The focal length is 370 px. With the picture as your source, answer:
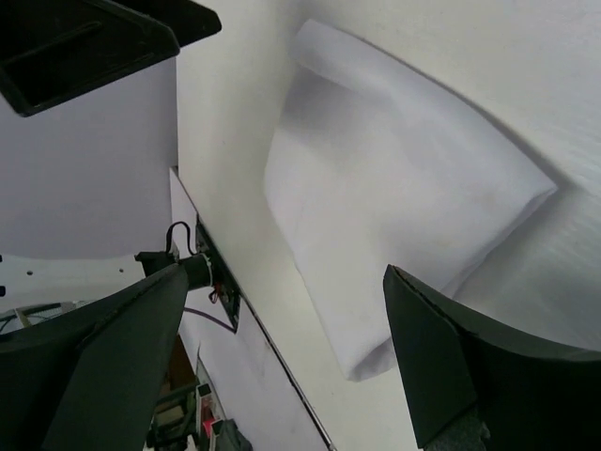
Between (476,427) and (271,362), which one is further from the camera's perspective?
(271,362)

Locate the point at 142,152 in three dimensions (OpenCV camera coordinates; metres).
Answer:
(-0.351, -0.174, 0.809)

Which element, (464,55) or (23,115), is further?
(464,55)

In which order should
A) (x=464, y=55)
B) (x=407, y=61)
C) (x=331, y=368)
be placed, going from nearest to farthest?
(x=464, y=55), (x=407, y=61), (x=331, y=368)

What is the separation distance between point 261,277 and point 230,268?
0.130 meters

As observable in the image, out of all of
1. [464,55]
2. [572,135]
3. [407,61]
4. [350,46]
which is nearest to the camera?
[572,135]

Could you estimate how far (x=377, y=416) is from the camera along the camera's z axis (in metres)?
0.348

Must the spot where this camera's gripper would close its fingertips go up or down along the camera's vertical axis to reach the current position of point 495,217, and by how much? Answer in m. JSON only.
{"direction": "up", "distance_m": 0.024}

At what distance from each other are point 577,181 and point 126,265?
1.957 ft

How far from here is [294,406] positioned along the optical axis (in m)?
0.506

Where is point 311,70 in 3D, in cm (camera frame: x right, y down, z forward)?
(0.9, -14.4, 33.0)

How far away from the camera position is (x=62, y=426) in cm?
7.2

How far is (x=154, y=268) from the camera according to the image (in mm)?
615

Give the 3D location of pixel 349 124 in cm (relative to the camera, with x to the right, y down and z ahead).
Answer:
(4.0, -8.8, 30.2)

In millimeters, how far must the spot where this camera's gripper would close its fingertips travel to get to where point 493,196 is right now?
135

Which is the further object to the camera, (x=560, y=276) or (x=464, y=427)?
(x=560, y=276)

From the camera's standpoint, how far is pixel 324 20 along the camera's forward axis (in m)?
0.306

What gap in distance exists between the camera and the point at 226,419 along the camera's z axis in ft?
2.939

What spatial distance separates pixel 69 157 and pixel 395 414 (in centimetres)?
76.1

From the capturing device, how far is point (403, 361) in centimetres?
12.4

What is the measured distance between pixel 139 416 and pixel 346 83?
26.8 centimetres

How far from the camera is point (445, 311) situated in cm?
9.5

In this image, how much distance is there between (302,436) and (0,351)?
51.8cm

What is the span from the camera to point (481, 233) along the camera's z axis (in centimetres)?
21.6

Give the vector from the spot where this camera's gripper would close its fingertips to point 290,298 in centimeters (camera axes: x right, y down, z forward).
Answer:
(-0.6, 6.7, 31.0)

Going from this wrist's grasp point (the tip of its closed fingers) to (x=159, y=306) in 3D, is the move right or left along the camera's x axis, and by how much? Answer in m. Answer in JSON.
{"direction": "left", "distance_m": 0.040}
